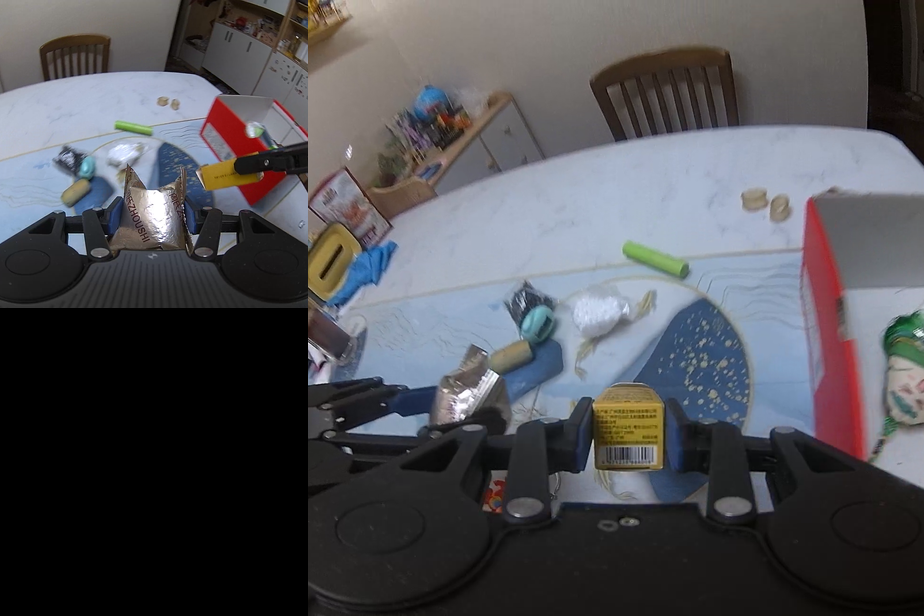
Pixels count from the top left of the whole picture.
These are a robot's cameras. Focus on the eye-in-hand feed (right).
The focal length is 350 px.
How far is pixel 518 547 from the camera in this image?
0.045m

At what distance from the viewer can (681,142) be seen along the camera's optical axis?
1.723 feet

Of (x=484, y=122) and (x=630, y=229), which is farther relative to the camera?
(x=484, y=122)

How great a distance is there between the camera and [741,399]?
0.265 m

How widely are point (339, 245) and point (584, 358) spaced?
0.741 m

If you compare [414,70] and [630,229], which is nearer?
[630,229]

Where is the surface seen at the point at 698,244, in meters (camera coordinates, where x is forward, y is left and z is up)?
(0.381, -0.090, 0.071)

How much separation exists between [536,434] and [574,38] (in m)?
1.252

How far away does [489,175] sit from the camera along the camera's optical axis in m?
0.994

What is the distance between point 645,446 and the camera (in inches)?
4.86

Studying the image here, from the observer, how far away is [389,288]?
58.6 centimetres

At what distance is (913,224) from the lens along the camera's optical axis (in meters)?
0.206

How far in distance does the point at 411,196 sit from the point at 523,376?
0.707 metres

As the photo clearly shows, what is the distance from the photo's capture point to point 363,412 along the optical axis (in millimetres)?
173

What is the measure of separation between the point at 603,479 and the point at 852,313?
26.2 cm

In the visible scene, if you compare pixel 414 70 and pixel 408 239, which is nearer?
pixel 408 239

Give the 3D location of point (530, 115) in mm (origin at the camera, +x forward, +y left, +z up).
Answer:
(1184, 332, 735)
